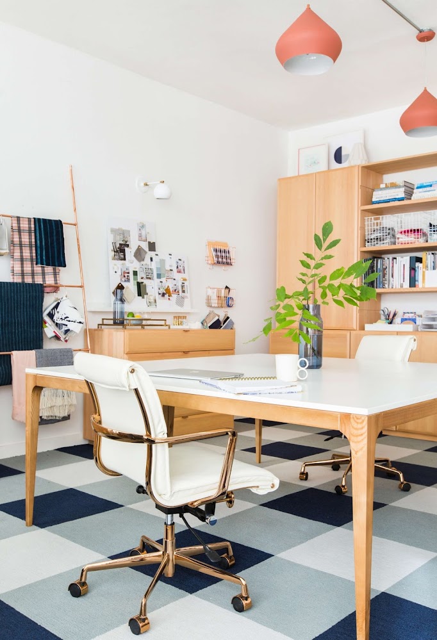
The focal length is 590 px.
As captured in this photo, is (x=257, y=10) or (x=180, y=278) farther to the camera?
(x=180, y=278)

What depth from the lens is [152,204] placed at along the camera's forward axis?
200 inches

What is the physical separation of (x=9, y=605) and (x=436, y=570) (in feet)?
5.18

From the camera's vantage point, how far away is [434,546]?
99.0 inches

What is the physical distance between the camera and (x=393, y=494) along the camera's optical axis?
3266mm

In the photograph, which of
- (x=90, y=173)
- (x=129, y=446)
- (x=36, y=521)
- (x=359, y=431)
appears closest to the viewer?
(x=359, y=431)

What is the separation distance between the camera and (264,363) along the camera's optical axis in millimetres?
3117

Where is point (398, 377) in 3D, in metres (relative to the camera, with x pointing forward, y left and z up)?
(2.47, -0.76, -0.24)

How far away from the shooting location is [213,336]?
16.4 feet

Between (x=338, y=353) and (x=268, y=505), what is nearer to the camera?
(x=268, y=505)

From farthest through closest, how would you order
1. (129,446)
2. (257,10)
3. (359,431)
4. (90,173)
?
(90,173) > (257,10) > (129,446) > (359,431)

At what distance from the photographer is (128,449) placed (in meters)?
1.99

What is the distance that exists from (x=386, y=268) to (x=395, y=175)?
0.99 m

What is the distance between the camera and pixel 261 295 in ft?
20.4

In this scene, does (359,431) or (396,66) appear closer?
(359,431)

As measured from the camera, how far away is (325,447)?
4465mm

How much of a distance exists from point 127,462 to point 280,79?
402 cm

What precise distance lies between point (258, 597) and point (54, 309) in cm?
283

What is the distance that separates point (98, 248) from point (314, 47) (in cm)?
260

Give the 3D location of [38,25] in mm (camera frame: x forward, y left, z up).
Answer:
(4070, 1249, 2047)

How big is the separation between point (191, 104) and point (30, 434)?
12.1ft

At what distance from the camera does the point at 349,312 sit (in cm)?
538

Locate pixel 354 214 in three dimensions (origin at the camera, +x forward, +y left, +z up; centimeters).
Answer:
(539, -125, 97)
